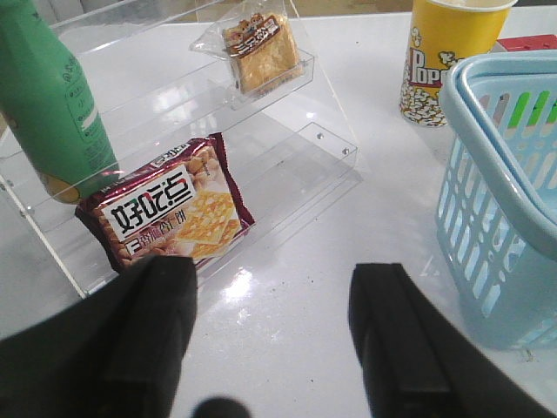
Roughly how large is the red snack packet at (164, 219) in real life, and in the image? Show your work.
Real span ≈ 13.7 cm
Edges: (107, 253), (233, 180)
Apparent span = sqrt((233 - 107)^2 + (253 - 180)^2) = 146 px
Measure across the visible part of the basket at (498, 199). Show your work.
Real span ≈ 25.9 cm
Edges: (496, 54), (496, 347)
Apparent span = 347 - 54 = 293 px
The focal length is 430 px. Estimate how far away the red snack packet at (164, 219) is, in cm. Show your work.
Depth = focal length * real span / apparent span = 430 * 13.7 / 146 = 40.3 cm
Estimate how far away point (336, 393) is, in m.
0.367
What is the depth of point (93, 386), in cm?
7.3
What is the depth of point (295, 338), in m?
0.401
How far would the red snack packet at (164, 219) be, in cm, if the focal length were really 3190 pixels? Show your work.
Depth = focal length * real span / apparent span = 3190 * 13.7 / 146 = 299.3 cm
